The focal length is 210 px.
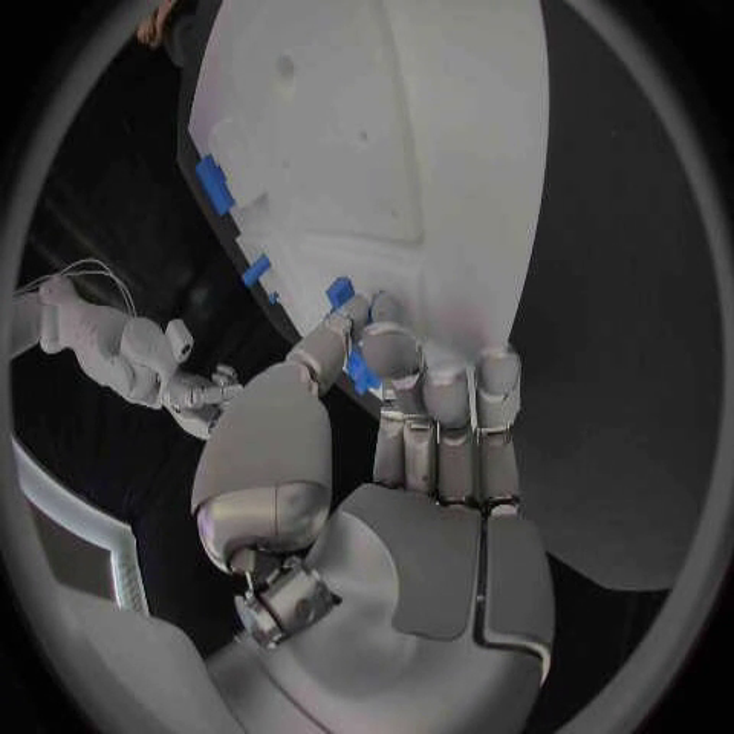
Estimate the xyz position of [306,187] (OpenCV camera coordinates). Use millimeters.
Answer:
(-40, -92, 111)

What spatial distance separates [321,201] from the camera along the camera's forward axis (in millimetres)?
112

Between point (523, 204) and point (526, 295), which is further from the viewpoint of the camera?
point (526, 295)

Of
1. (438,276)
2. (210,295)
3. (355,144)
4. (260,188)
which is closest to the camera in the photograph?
(355,144)

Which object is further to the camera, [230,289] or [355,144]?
[230,289]

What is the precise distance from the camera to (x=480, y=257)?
3.07 inches

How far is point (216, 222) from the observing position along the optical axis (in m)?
0.406

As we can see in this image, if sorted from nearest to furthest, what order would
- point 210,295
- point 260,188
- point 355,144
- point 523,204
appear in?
point 523,204 < point 355,144 < point 260,188 < point 210,295

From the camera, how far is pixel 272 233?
19.8cm

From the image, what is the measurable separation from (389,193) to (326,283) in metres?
0.116

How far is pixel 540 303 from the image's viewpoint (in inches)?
3.12

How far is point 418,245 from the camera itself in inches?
3.72

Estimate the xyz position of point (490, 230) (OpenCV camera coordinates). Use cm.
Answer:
(4.7, -4.3, 6.7)

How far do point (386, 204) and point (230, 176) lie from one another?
194 millimetres

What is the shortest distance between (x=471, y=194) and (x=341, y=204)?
7.1 cm

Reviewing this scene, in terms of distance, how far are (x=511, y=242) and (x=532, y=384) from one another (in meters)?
0.079

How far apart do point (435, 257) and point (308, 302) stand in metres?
0.195

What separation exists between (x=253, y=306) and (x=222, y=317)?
0.192 meters

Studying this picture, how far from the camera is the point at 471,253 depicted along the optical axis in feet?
0.262

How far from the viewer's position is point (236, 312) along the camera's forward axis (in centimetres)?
104.4

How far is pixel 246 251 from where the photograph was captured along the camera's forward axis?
274 mm

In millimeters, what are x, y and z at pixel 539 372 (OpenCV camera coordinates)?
(103, 2, 102)

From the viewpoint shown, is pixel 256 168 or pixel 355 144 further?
pixel 256 168
